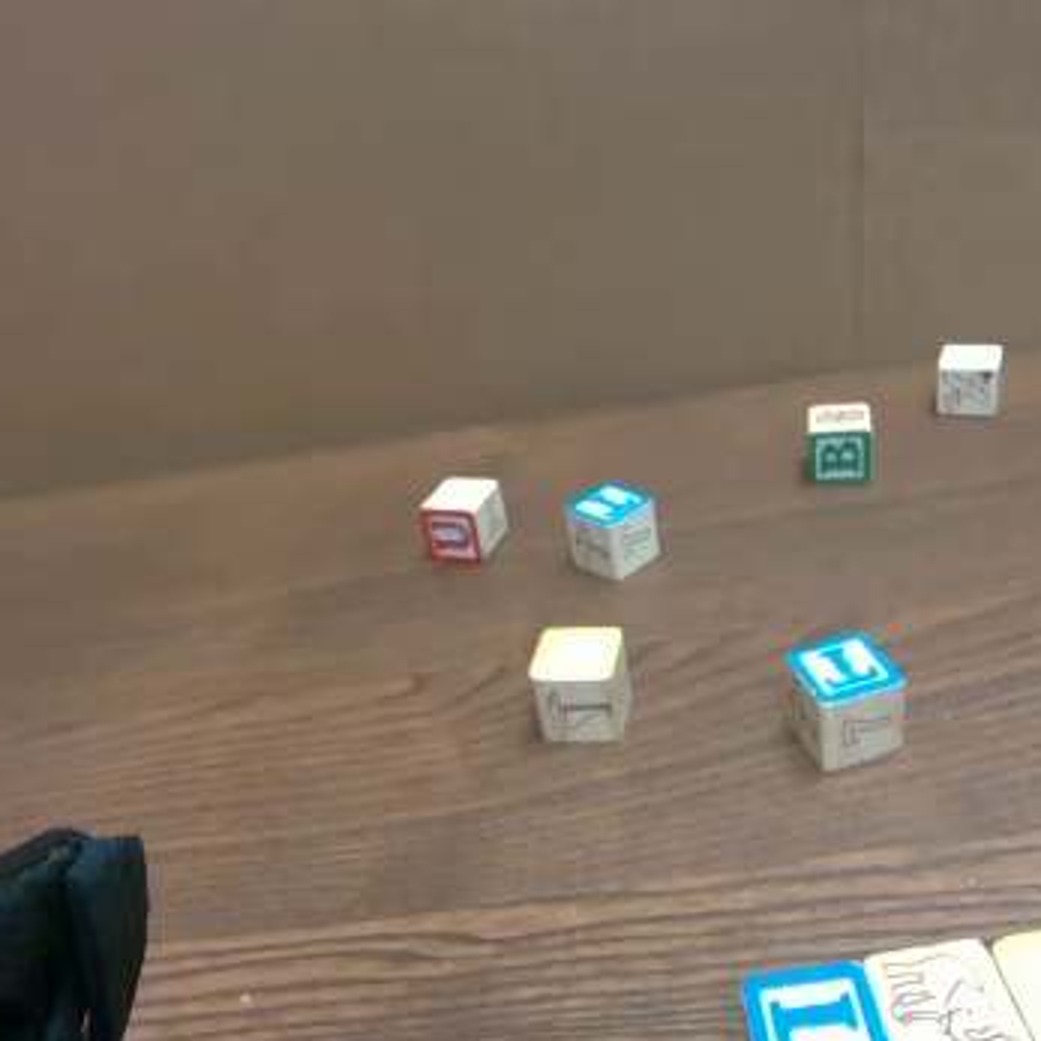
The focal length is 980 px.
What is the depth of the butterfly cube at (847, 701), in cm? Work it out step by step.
Real span ≈ 4.1 cm
Edges: (844, 637), (850, 763)
Span in the image = √((850 - 844)² + (763 - 637)²) = 126 px
Distance = focal length · real span / span in the image = 980 · 4.1 / 126 = 31.9 cm
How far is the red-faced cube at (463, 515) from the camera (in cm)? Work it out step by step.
Real span ≈ 4.0 cm
Edges: (463, 478), (463, 562)
Span in the image = 562 - 478 = 84 px
Distance = focal length · real span / span in the image = 980 · 4.0 / 84 = 46.7 cm
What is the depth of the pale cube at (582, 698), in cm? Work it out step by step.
Real span ≈ 3.9 cm
Edges: (582, 628), (582, 739)
Span in the image = 739 - 628 = 111 px
Distance = focal length · real span / span in the image = 980 · 3.9 / 111 = 34.4 cm
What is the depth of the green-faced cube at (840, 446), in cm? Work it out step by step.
Real span ≈ 3.7 cm
Edges: (840, 406), (840, 481)
Span in the image = 481 - 406 = 75 px
Distance = focal length · real span / span in the image = 980 · 3.7 / 75 = 48.3 cm
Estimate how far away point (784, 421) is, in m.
0.548
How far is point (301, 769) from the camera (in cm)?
36.1
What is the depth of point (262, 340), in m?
0.602
